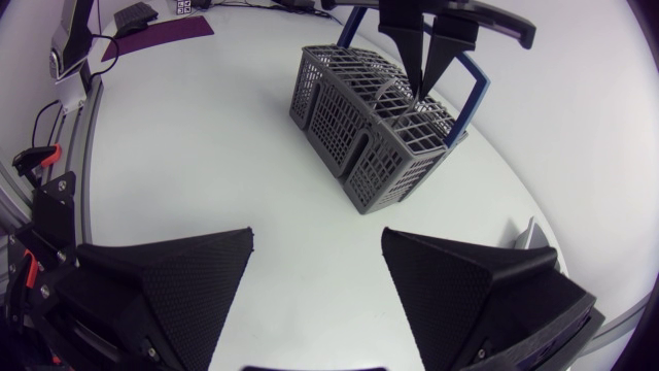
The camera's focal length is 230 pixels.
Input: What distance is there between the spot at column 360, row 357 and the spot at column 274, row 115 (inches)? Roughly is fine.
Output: 14 inches.
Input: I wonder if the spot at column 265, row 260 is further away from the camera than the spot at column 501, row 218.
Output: No.
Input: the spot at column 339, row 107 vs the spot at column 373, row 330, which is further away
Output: The spot at column 339, row 107.
